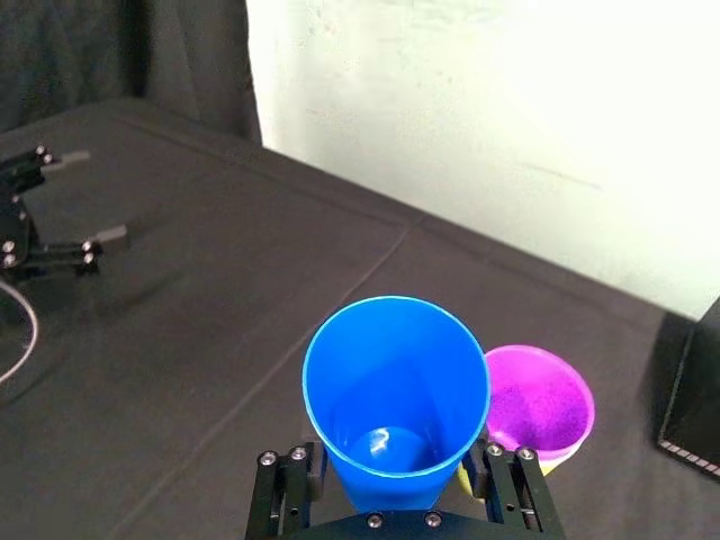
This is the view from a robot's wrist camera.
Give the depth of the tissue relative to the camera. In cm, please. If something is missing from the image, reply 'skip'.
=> skip
Any idea how far the spot at pixel (313, 138) is from the spot at pixel (146, 258)? In cm, please.
=> 57.2 cm.
What's the distance from my viewpoint to the blue cup? In cm, please. If something is missing from the image, reply 'skip'.
=> 18.5 cm.
